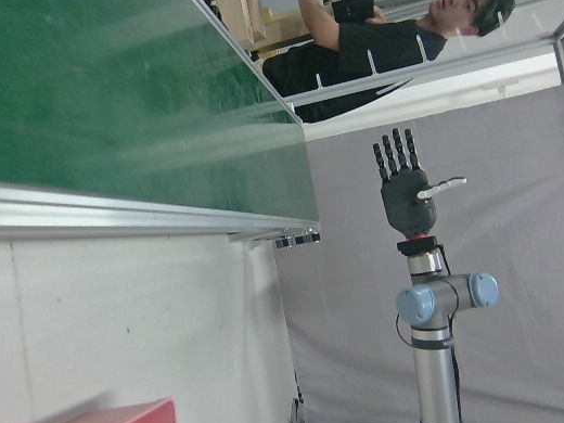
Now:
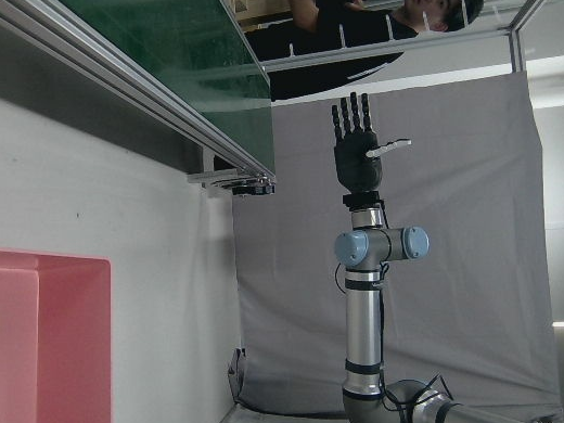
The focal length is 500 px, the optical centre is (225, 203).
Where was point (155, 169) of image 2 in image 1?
[197, 244]
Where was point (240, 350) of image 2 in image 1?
[298, 400]
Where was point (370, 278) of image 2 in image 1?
[439, 336]
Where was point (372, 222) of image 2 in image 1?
[431, 268]
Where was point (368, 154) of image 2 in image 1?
[419, 196]
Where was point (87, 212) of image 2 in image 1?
[136, 322]
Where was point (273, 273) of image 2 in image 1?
[325, 316]
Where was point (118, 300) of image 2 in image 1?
[177, 404]
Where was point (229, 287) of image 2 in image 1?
[280, 337]
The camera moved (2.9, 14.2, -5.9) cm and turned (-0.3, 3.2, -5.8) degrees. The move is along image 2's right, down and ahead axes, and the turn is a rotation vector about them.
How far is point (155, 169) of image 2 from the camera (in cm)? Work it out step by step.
In image 1: (197, 244)
Lens distortion: small
Without the rotation = (197, 244) rotated by (0.3, -3.2, 5.8) degrees = (165, 237)
Shift in y = 237 − 169 = 68 px
Pixels from centre = 237 − 203 = 34 px
Depth = (focal length × move down − pixels from centre × move ahead) ÷ shift = (500 × 14.2 − 34 × (-5.9)) ÷ 68 = (7100 − (-200.6)) ÷ 68 = 7300.6 ÷ 68 = 107.4 cm
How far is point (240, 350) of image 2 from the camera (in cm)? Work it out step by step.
In image 1: (298, 400)
Lens distortion: small
Without the rotation = (298, 400) rotated by (0.3, -3.2, 5.8) degrees = (250, 401)
Shift in y = 401 − 350 = 51 px
Pixels from centre = 401 − 203 = 198 px
Depth = (focal length × move down − pixels from centre × move ahead) ÷ shift = (500 × 14.2 − 198 × (-5.9)) ÷ 51 = (7100 − (-1168.2)) ÷ 51 = 8268.2 ÷ 51 = 162.1 cm
